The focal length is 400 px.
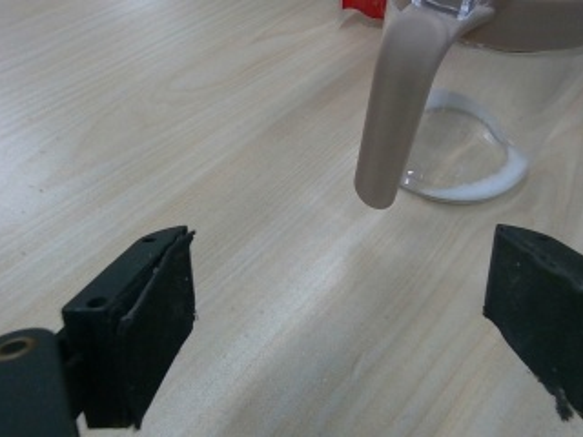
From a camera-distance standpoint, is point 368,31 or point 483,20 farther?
point 368,31

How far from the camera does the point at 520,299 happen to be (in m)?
0.08

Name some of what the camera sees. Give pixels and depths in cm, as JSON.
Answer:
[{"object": "lid", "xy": [461, 164], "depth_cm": 17.5}, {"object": "pitcher handle", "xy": [388, 108], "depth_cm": 12.0}]

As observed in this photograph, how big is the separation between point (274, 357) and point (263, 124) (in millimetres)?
127

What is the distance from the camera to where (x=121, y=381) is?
0.220 ft

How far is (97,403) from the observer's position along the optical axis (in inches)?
2.70

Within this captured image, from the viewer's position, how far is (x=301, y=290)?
15.8 centimetres

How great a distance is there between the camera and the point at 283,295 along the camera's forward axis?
15.7 cm

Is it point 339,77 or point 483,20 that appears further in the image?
point 339,77

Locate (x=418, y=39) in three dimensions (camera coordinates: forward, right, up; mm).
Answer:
(106, 35, 49)

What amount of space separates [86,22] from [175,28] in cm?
6.6

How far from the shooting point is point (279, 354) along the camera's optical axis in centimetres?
14.4

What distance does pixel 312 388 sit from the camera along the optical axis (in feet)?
0.45

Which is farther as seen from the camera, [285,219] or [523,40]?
[285,219]

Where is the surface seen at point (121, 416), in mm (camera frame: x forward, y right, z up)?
(69, -29, -34)

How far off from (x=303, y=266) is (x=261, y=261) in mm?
18

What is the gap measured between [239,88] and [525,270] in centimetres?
19.9

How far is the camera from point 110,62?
0.850 feet
